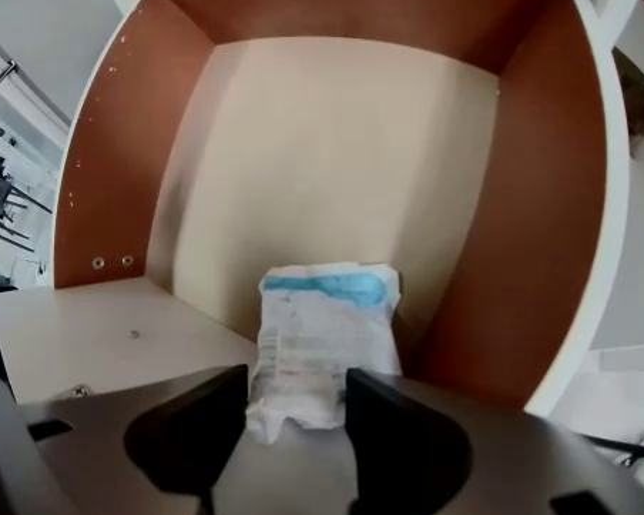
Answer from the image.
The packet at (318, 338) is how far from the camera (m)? 0.11 metres
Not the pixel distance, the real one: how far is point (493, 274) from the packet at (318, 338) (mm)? 92 millimetres
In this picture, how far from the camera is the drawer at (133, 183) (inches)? 6 inches
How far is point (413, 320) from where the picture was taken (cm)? 14 centimetres
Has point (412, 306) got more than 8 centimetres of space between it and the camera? yes
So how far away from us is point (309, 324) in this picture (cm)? 11 centimetres
